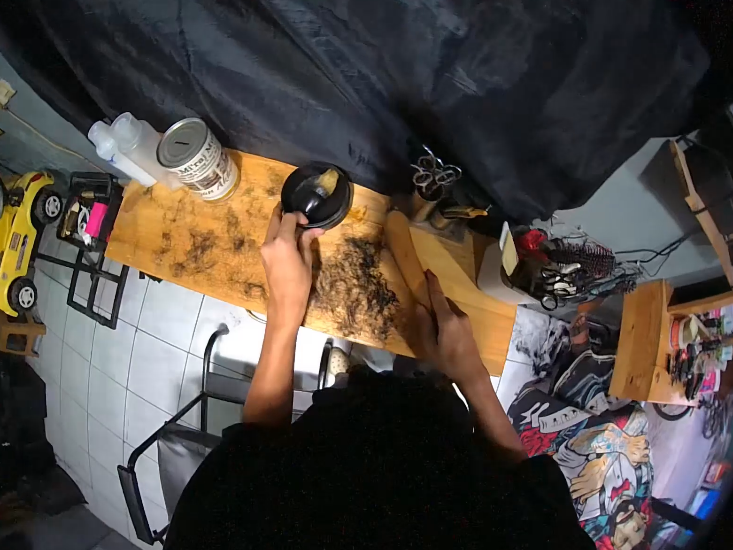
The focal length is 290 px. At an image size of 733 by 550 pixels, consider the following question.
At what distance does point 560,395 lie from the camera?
3.334 ft

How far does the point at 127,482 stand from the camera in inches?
16.60

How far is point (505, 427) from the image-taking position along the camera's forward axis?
0.325 meters

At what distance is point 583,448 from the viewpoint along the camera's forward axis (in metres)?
0.700

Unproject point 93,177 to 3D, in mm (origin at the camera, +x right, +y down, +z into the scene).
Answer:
(-1023, -396, 680)

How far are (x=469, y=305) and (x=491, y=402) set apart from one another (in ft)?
0.537

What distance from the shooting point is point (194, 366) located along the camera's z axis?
1.215 meters

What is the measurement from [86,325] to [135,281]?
54.6 cm

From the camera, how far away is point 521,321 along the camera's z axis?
134.1 cm

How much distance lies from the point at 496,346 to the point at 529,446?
1.003 metres

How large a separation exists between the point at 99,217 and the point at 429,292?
1.073 meters

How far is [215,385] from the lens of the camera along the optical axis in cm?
118.7

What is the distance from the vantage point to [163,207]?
0.424 m

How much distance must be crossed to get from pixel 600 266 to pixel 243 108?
83.3 centimetres

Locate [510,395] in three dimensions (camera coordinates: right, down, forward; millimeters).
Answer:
(772, 611, 1281)

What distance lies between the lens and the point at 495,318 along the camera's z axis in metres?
0.437

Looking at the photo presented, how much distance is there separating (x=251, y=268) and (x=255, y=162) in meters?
0.190

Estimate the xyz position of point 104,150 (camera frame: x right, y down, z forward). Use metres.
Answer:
(-0.416, -0.214, 0.287)
